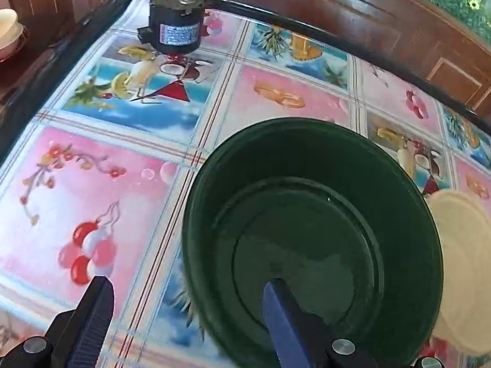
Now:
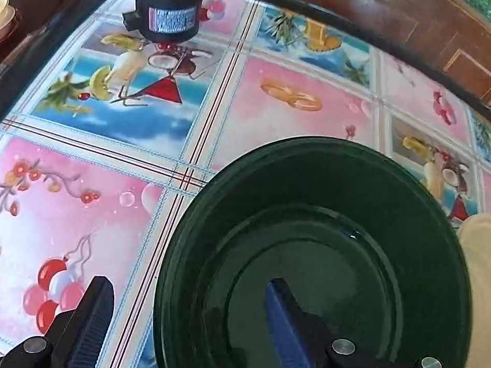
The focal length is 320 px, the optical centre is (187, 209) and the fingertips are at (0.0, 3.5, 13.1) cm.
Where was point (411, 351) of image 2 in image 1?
[391, 307]
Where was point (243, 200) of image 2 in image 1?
[240, 173]
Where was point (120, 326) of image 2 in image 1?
[144, 276]
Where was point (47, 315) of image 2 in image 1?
[80, 269]
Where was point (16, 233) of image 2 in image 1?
[52, 202]
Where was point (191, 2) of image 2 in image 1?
[195, 20]
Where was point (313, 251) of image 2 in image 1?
[304, 216]
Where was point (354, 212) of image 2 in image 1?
[338, 185]
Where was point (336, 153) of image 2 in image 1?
[317, 130]
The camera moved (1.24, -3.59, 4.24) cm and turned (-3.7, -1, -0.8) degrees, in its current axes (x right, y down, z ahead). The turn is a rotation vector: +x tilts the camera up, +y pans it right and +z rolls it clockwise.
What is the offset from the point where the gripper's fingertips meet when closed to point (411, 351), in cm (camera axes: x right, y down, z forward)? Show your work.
In image 1: (391, 307)
Lens distortion: too large to triangulate
Estimated depth: about 14.6 cm
Right of the camera: about 13.7 cm
Down from the camera: about 8.7 cm
From the fingertips = (right, down, depth) - fingertips = (13.7, 8.7, 14.6) - (0.0, 3.5, 13.1) = (13.7, 5.2, 1.5) cm
Would closing now pinch that exact spot? no
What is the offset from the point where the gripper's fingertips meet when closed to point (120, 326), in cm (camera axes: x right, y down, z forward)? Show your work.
In image 1: (144, 276)
Lens distortion: too large to triangulate
Estimated depth: about 16.5 cm
Right of the camera: about -3.7 cm
Down from the camera: about 6.5 cm
From the fingertips = (right, down, depth) - fingertips = (-3.7, 6.5, 16.5) - (0.0, 3.5, 13.1) = (-3.7, 3.0, 3.4) cm
Would closing now pinch that exact spot? no
